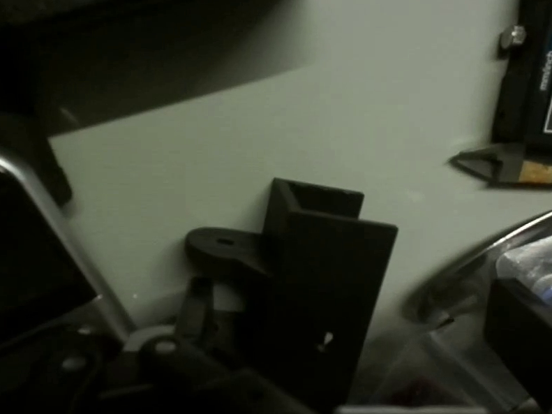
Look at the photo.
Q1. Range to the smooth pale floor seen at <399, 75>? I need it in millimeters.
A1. Its depth is about 163 mm.

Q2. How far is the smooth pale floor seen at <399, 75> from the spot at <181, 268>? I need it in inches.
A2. 3.8 in or so.

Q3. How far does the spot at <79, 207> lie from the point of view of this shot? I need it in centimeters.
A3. Depth: 16.2 cm.

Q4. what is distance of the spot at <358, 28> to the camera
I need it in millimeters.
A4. Close to 157 mm.

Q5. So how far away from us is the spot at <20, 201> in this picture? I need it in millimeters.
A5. 130 mm, roughly.

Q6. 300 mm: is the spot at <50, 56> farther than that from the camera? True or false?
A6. false

